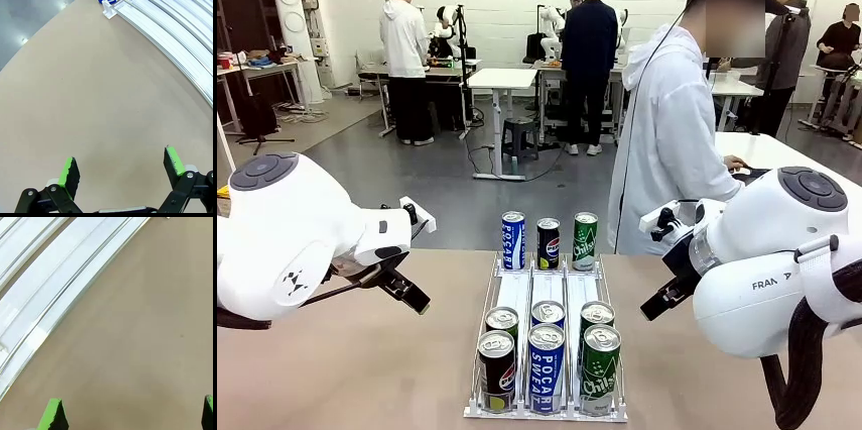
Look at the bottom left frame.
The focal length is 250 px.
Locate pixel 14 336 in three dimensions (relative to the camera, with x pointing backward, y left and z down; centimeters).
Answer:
(-24.6, 9.3, 1.3)

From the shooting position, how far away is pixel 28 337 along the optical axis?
245 mm

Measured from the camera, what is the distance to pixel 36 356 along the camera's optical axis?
25.1 cm

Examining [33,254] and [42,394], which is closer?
[42,394]

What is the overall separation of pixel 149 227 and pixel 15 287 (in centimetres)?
16.7

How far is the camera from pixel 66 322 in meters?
0.258

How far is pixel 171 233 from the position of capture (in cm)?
28.3

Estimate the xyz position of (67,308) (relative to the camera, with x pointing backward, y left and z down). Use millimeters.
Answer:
(-255, 40, -15)

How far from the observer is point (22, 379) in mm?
246

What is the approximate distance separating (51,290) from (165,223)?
157 millimetres

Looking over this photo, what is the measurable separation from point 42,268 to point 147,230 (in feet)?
0.424

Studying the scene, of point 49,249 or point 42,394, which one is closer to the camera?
point 42,394

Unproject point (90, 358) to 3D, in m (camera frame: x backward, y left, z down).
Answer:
(-0.253, 0.016, 0.035)

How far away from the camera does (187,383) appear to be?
9.89 inches

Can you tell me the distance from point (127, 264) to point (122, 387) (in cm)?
13.2

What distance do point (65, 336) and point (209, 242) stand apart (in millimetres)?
204

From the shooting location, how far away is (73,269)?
0.263 metres

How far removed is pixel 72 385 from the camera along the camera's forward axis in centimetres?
24.7

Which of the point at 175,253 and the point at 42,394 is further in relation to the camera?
the point at 175,253

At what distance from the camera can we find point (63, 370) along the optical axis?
0.249 m

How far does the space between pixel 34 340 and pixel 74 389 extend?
0.062m
